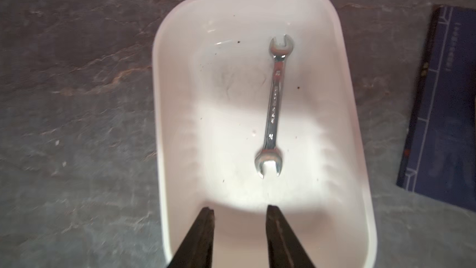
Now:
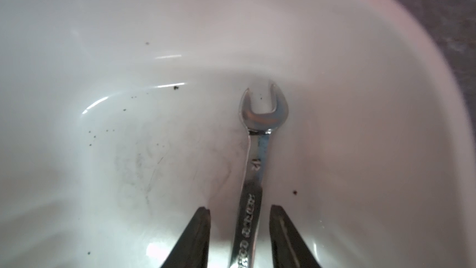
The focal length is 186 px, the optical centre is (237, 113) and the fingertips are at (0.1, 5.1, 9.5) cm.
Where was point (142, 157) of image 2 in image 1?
[224, 74]
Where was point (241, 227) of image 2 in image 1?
[272, 102]
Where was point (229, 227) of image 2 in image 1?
[266, 103]
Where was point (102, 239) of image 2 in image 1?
[206, 111]
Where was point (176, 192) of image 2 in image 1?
[240, 89]
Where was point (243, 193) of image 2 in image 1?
[272, 87]
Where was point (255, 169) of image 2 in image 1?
[277, 74]
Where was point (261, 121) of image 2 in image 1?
[280, 52]
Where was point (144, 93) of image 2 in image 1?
[224, 45]
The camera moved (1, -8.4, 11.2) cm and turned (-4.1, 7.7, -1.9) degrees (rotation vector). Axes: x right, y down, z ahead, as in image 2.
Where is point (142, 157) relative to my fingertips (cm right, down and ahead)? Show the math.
Match in image 1: (224, 74)
Lens distortion: small, but non-square pixels can throw off triangulation
Depth ≈ 10.4 cm
Right of the camera ≈ -5.3 cm
Down from the camera ≈ 2.3 cm
Offset = (right, down, depth) - fingertips = (-5.3, 2.3, 10.4) - (0.1, 5.1, 9.5) = (-5.4, -2.8, 0.9) cm
Would closing now pinch that exact spot? no
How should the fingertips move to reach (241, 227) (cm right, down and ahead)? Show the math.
Match in image 1: (272, 102)
Lens distortion: small
Corrected for the turn = (272, 102) rotated by (4.1, -7.7, 1.9) degrees = (247, 90)
Shift in y = 90 - 227 = -137 px
Pixels from centre = 90 - 113 = -23 px
Depth = (focal length · move down - pixels from centre · move ahead) / shift = (186 · (-8.4) - (-23) · 11.2) / (-137) = (-1562.4 - (-257.6)) / (-137) = -1304.8 / (-137) = 9.5 cm
Right of the camera ≈ 0.2 cm
Down from the camera ≈ 5.4 cm
Offset = (right, down, depth) - fingertips = (0.2, 5.4, 9.5) - (0.1, 5.1, 9.5) = (0.1, 0.3, 0.0) cm
Would closing now pinch that exact spot? yes
